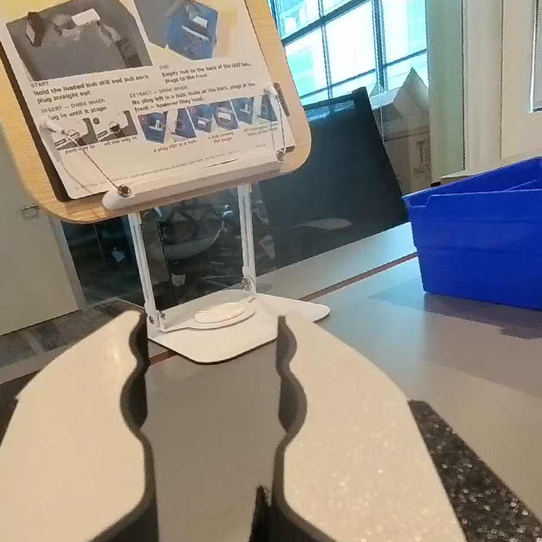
(1) What's the camera's distance to point (237, 535)?
Solution: Somewhere near 0.206 m.
(2) Can you tell how far point (219, 394) is from the camera?
Solution: The depth is 0.357 m.
(3) Between point (219, 394) and point (309, 240), how far is it?
Solution: Just about 0.812 m.
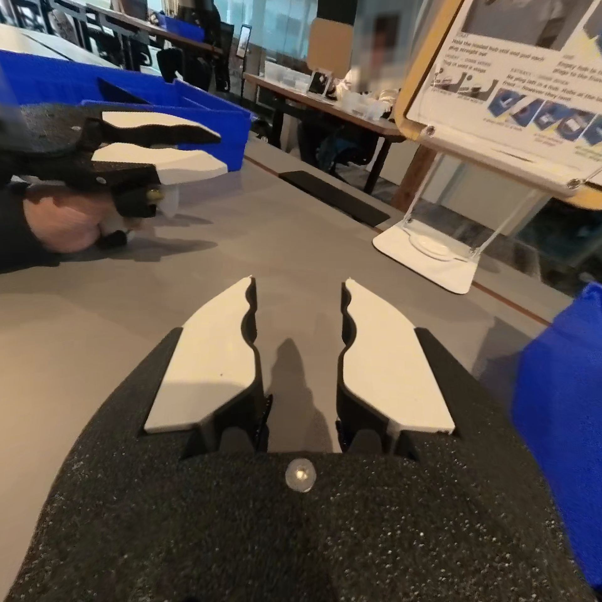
(4) What's the camera's distance to point (111, 386)?
Solution: Somewhere near 0.172 m.
(5) Can you tell how far point (340, 403) is from the camera?
Solution: The depth is 0.075 m.
(6) Between point (507, 315) and point (340, 403), how far is it?
Solution: Just about 0.417 m.
